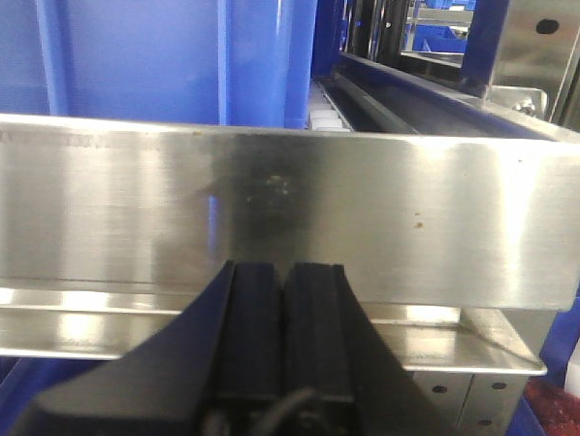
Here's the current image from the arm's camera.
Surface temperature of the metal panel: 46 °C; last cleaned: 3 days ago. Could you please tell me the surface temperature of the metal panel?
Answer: 46 °C
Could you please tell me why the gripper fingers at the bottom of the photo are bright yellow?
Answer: They aren't yellow; they're black.
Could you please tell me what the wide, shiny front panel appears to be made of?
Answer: It appears to be made of brushed metal, such as stainless steel.
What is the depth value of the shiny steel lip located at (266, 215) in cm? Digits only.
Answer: 20
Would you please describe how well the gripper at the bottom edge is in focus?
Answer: The gripper looks blurry and out of focus.
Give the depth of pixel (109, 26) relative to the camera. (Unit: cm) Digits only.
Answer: 19
